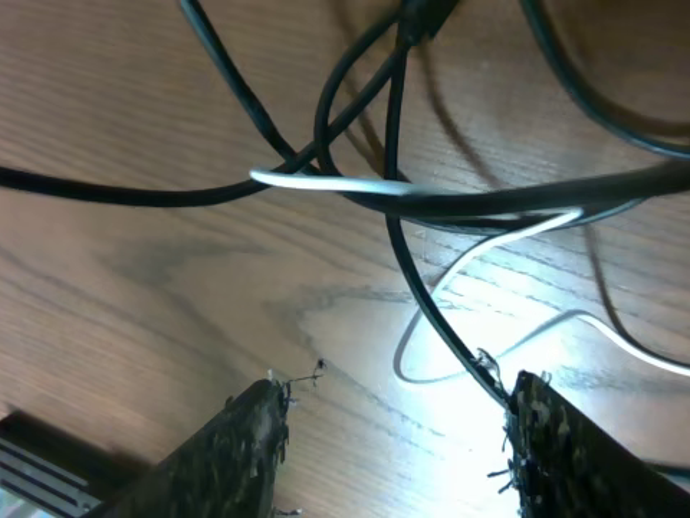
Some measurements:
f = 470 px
Say how far the spot at (459,32) is from the spot at (269,104). Answer in meters.
Roughly 0.089 m
In this picture, how far from the camera is the spot at (459,32)? Answer in meters.
Roughly 0.170 m
Is the spot at (140,356) in front of the spot at (269,104), as seen from the camera? Yes or no?
No
Please tell me whether the spot at (410,439) or the spot at (562,472) is farther from the camera.
The spot at (410,439)
